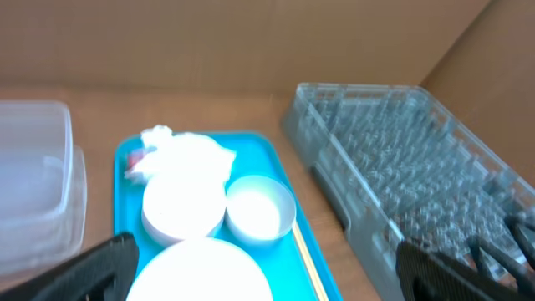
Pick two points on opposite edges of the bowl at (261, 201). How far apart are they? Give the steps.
Real span ≈ 12.0 cm
Opposite edges: (260, 176), (260, 245)
Apparent span = 245 - 176 = 69 px
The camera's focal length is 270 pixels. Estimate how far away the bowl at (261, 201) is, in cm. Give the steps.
Distance from the camera = focal length · real span / apparent span = 270 · 12.0 / 69 = 47.0 cm
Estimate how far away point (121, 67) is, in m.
0.54
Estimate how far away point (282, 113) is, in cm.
72.4
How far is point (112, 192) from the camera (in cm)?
43.1
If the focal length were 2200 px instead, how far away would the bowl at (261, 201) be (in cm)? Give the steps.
Distance from the camera = focal length · real span / apparent span = 2200 · 12.0 / 69 = 382.6 cm
